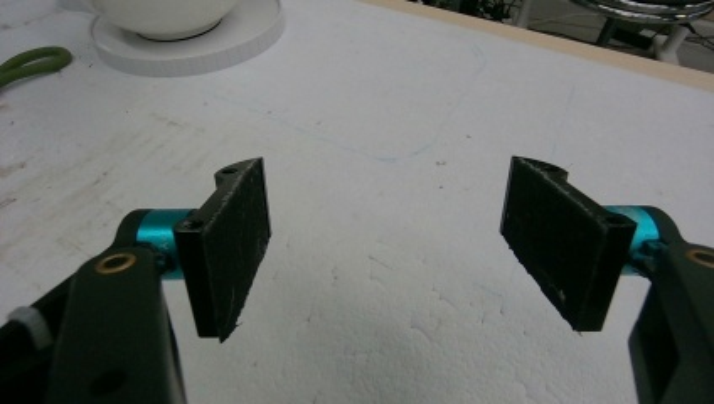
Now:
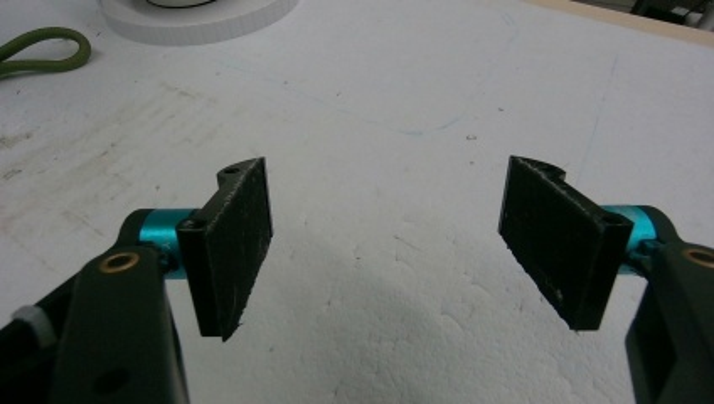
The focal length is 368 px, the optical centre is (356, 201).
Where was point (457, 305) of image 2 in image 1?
[425, 319]
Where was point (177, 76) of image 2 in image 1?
[166, 106]
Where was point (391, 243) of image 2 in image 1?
[366, 263]
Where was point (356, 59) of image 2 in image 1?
[335, 89]
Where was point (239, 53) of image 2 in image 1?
[226, 83]
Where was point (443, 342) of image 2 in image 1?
[412, 353]
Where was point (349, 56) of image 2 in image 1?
[329, 86]
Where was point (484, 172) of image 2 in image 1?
[452, 195]
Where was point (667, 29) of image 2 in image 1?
[622, 59]
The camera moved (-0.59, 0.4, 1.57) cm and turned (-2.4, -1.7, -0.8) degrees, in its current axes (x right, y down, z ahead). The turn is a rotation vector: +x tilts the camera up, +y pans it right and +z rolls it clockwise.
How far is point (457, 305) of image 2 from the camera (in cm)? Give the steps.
In image 1: (425, 319)
Lens distortion: small
With the camera's turn undone = (425, 319) rotated by (2.4, 1.7, 0.8) degrees = (434, 304)
Shift in x = 434 - 457 = -23 px
Pixels from centre = 434 - 356 = 78 px
Depth = (focal length × move right - pixels from centre × move ahead) / shift = (368 × (-0.59) - 78 × 1.57) / (-23) = (-217.12 - 122.46) / (-23) = -339.58 / (-23) = 14.8 cm
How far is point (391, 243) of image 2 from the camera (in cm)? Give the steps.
In image 1: (366, 263)
Lens distortion: small
With the camera's turn undone = (366, 263) rotated by (2.4, 1.7, 0.8) degrees = (376, 248)
Shift in x = 376 - 391 = -15 px
Pixels from centre = 376 - 356 = 20 px
Depth = (focal length × move right - pixels from centre × move ahead) / shift = (368 × (-0.59) - 20 × 1.57) / (-15) = (-217.12 - 31.4) / (-15) = -248.52 / (-15) = 16.6 cm
